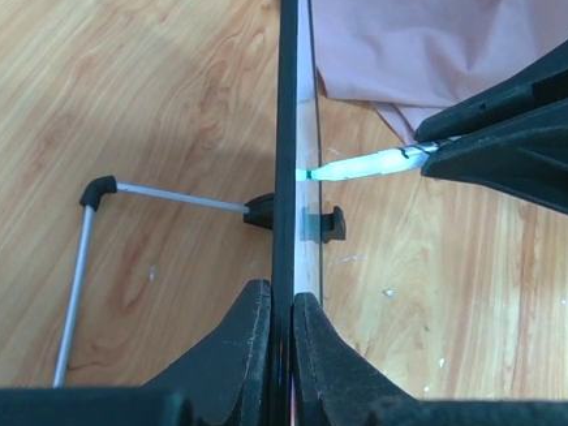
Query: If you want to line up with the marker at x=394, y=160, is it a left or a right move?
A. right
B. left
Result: A.
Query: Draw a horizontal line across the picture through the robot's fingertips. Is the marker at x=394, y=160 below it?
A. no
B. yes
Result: A.
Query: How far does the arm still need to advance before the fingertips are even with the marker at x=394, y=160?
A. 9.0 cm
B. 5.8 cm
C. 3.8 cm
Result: A.
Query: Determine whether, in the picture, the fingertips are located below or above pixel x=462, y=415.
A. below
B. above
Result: B.
